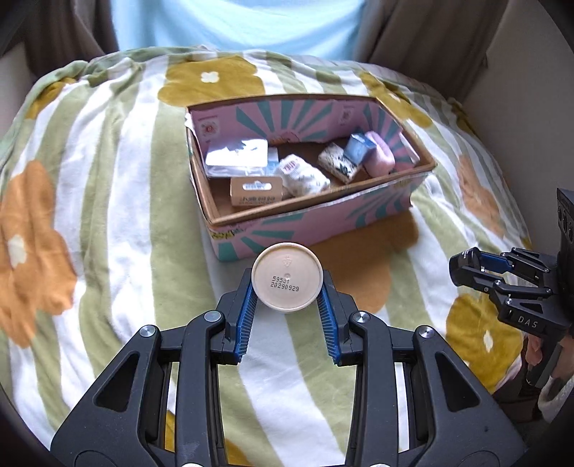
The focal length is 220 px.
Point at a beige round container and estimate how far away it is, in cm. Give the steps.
Location: (287, 271)
Edge pixels: (255, 293), (319, 261)
Span in the image = sqrt((319 - 255)^2 + (293 - 261)^2) = 72 px
Actual span: about 3.4 cm
Distance from the camera = focal length * actual span / span in the image = 220 * 3.4 / 72 = 10.4 cm
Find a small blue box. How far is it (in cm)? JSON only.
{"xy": [359, 146], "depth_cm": 31.9}
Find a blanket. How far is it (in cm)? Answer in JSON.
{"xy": [106, 252], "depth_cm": 21.1}
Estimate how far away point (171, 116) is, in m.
0.32
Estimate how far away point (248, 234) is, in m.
0.20
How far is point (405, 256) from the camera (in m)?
0.30
